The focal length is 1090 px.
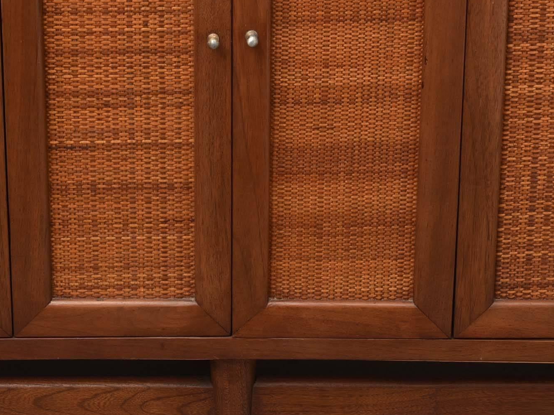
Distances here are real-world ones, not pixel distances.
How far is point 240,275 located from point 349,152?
0.17 m

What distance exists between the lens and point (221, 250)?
3.69ft

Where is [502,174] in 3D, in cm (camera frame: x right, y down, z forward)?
(23, -3, 112)

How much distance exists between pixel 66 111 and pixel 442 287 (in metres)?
0.43

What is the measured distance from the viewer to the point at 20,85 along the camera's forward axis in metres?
1.07

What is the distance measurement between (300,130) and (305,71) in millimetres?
61

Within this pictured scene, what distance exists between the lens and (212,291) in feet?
3.73

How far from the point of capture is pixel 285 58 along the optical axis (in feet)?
3.53

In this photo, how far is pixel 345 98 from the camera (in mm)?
1090

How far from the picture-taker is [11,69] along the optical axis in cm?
106

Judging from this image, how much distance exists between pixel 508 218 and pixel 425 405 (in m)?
0.22

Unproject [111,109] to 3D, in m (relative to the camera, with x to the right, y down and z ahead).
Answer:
(-0.17, -0.10, 1.09)

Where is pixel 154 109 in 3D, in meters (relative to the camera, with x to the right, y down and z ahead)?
(-0.12, -0.10, 1.09)

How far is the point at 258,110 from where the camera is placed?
1.08 meters

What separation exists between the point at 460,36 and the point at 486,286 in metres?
0.26

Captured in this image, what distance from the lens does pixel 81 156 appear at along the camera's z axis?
1.10 meters

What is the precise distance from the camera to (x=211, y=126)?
109cm

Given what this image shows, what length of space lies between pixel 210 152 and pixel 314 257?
0.52ft
